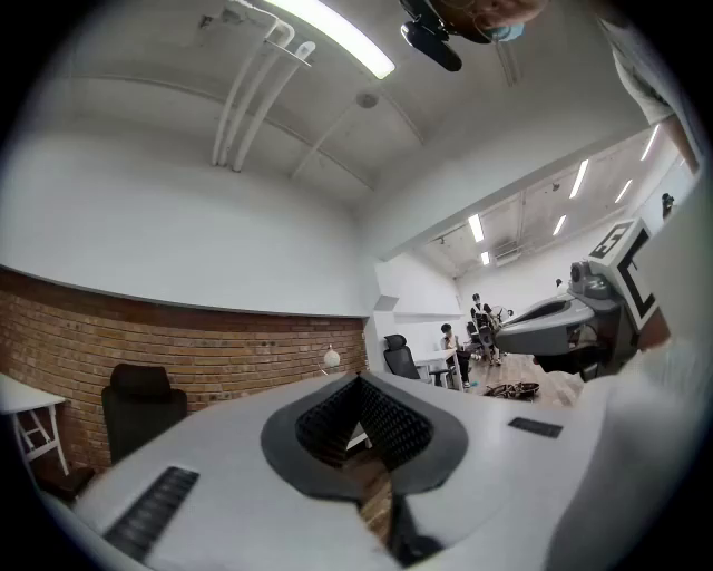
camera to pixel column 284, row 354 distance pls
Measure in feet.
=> 4.1 feet.
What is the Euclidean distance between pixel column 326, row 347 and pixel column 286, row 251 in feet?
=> 3.3 feet.
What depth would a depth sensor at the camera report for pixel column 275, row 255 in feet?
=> 4.5 feet.
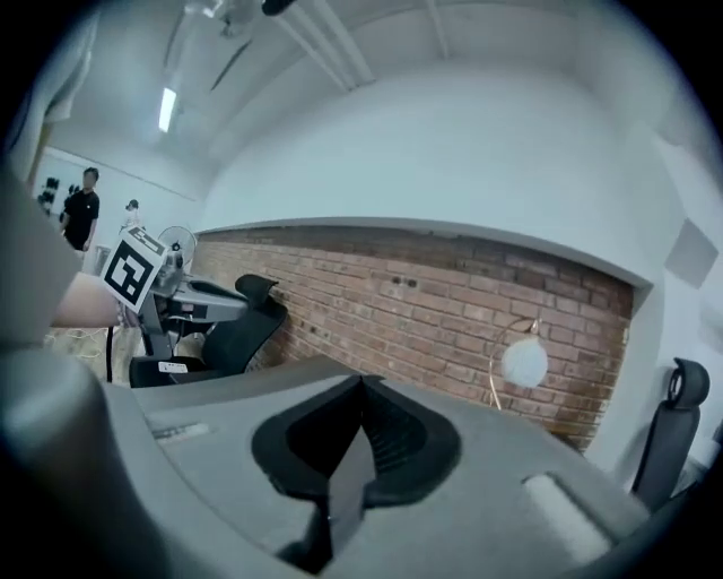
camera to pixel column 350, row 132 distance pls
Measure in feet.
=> 2.9 feet.
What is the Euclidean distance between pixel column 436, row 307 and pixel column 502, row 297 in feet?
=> 0.9 feet.
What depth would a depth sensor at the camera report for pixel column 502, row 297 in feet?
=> 1.8 feet.
